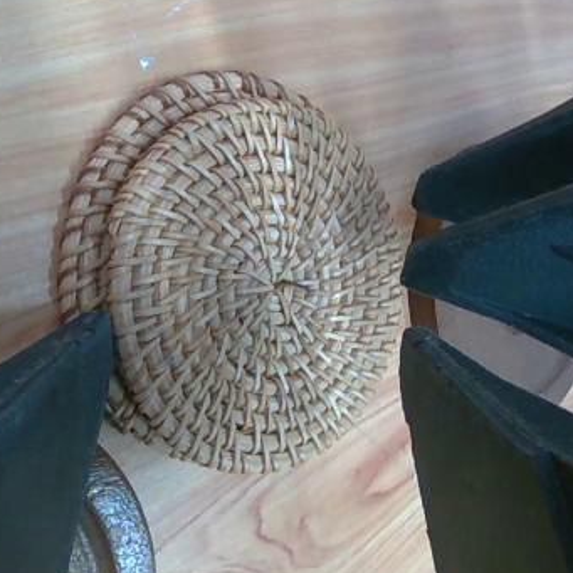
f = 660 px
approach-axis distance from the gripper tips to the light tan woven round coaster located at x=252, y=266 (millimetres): 25
